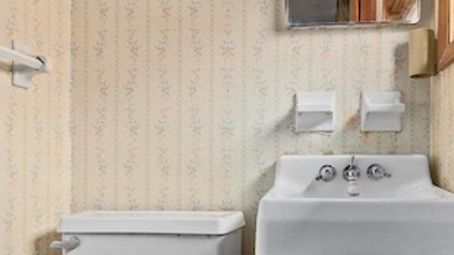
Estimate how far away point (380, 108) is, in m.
1.24
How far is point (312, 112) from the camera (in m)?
1.24
